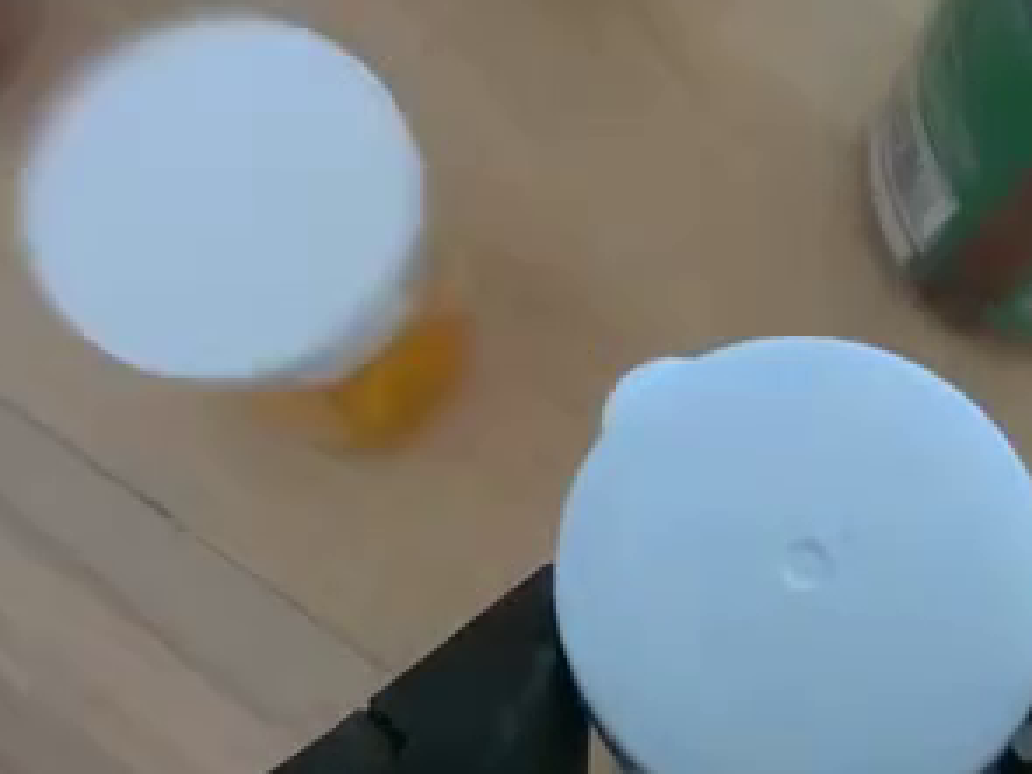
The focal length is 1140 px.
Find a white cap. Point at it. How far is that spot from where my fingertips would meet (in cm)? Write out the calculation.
Where the fingertips would meet: pixel (799, 608), depth ≈ 10.9 cm
White cap: pixel (222, 176), depth ≈ 13.3 cm
Ahead = object depth − fingertip depth = 13.3 − 10.9 = 2.4 cm
Right of the fingertips ≈ -6.5 cm
Down from the fingertips ≈ -4.6 cm
Distance = √(ahead² + right² + down²) = √(2.4² + (-6.5)² + (-4.6)²) = 8.3 cm
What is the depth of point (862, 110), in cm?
21.2
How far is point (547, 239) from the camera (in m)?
0.204
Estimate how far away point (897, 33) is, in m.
0.215
